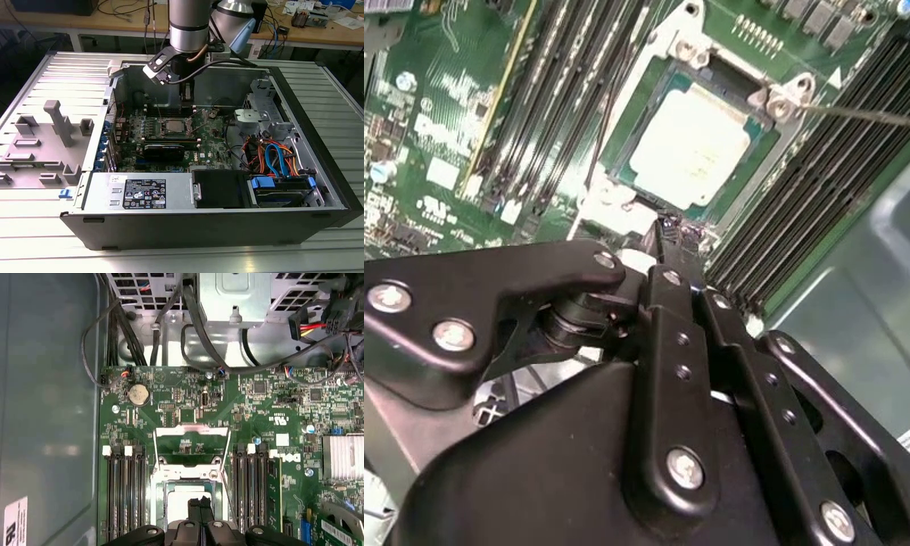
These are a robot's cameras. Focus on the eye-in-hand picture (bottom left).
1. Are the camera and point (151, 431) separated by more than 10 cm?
Yes
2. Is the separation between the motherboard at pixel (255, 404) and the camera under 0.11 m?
No
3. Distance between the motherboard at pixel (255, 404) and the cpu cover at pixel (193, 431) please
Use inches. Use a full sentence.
Measured point to point, the motherboard at pixel (255, 404) and the cpu cover at pixel (193, 431) are 2.7 in apart.
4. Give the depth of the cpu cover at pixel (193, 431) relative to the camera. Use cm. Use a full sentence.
Looking through the camera, the cpu cover at pixel (193, 431) is about 22.6 cm away.
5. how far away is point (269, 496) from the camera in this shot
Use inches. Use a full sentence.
The z-distance from the camera to point (269, 496) is 8.3 in.
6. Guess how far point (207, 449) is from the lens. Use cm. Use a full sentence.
Point (207, 449) sits 22.6 cm from the camera.
